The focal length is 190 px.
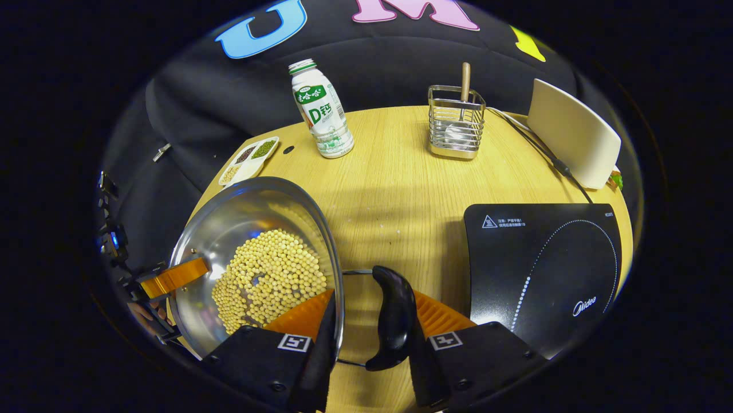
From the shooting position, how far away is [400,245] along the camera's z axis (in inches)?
7.35

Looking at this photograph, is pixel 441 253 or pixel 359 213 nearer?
pixel 441 253

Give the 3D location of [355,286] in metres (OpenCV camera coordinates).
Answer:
(-0.011, 0.085, 0.171)

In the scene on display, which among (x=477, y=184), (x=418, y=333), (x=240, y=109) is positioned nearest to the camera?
(x=418, y=333)

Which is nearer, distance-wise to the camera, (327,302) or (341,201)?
(327,302)

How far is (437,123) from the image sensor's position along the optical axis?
209 millimetres

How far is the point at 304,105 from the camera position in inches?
8.30

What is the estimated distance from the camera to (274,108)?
18.94 inches

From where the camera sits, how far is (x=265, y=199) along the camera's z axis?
191 mm

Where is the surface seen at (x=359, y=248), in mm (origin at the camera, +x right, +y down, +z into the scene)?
(-8, 45, 195)

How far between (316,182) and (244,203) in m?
0.117

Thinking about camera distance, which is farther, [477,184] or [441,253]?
[477,184]

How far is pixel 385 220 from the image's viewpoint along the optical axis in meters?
0.209

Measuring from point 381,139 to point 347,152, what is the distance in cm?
6.7

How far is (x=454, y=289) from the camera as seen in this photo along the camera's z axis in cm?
14.5

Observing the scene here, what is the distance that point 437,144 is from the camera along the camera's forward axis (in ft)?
0.770

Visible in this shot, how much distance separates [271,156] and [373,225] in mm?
329

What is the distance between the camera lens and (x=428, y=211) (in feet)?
0.667

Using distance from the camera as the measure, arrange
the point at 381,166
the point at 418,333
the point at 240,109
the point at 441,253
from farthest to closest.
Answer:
the point at 240,109 > the point at 381,166 > the point at 441,253 > the point at 418,333

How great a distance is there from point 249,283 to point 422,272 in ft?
0.701

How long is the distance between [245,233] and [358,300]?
0.601 ft

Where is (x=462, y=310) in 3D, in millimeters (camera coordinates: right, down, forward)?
(87, 101, 129)

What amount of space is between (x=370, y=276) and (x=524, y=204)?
172 millimetres
